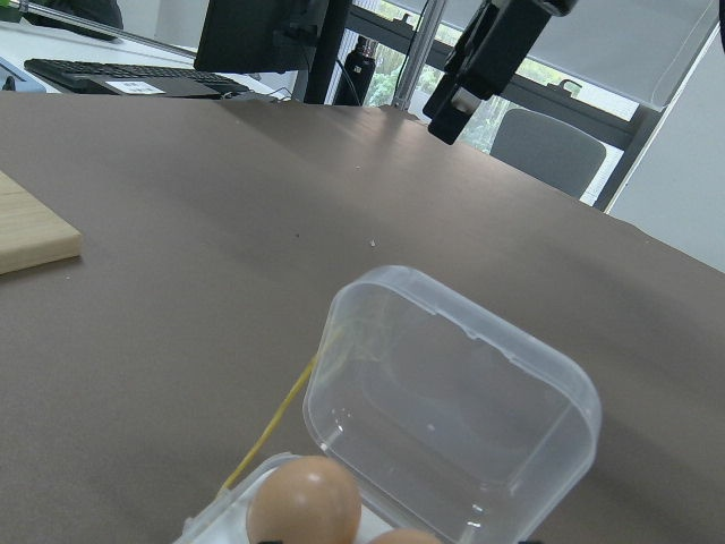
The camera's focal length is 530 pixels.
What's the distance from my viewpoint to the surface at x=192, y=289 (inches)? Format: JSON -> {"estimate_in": 14.6}
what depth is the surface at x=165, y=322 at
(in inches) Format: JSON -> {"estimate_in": 13.1}
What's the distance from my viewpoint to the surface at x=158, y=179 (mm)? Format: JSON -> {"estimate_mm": 502}
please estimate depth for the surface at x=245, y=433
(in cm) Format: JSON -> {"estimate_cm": 27.8}
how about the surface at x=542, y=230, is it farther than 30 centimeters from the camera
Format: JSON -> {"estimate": true}
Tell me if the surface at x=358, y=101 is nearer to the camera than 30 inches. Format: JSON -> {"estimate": false}
